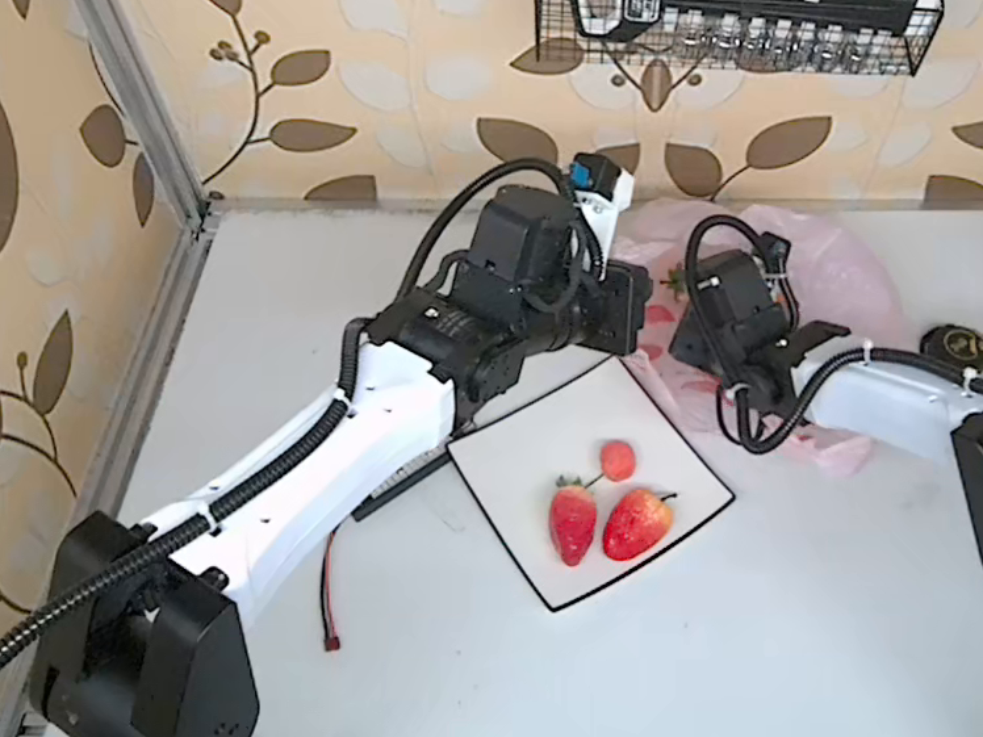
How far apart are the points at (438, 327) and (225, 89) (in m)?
0.689
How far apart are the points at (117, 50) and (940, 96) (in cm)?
93.7
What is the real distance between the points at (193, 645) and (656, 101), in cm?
86.3
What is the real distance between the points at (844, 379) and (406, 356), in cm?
31.6
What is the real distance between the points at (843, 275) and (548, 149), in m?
0.438
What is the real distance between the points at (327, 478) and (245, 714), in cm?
12.0
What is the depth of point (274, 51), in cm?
110.0
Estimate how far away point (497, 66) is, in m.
1.113
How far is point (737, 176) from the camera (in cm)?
123.7
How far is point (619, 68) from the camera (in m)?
1.115
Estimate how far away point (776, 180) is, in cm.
123.9
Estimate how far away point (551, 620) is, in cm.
88.4
